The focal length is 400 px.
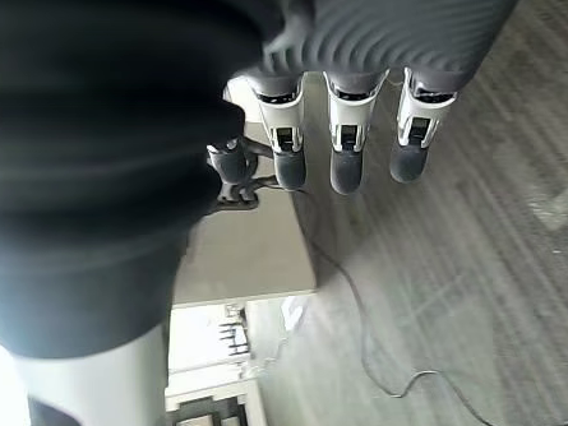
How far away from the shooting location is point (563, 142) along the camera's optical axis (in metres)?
0.708

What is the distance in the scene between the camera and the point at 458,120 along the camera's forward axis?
950 millimetres

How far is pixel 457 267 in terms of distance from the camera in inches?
37.95

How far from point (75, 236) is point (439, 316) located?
1112 millimetres

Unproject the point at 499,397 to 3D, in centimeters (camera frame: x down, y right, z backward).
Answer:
(41.7, 48.7, -85.3)

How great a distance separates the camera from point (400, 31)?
0.078 meters

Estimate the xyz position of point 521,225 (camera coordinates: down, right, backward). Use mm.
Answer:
(26, 487, -792)

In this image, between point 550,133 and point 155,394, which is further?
point 550,133

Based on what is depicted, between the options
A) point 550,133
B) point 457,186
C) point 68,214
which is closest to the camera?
point 68,214

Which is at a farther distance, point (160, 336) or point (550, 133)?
point (550, 133)

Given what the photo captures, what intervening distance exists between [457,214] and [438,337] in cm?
34.4

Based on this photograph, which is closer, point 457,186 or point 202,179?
point 202,179

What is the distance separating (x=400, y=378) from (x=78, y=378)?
1327 mm

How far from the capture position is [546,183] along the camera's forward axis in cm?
73.9

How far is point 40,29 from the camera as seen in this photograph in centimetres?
5.2

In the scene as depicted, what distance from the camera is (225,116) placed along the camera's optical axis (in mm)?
67

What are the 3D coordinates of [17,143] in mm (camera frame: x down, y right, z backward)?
(-9, -34, -54)

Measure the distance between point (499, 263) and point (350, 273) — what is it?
71.0 centimetres

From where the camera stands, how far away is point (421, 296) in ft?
3.631

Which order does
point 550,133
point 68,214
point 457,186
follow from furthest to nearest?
point 457,186
point 550,133
point 68,214

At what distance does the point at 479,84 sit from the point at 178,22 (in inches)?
38.48

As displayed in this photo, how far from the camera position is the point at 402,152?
15.5 centimetres

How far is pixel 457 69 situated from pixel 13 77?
0.283 ft
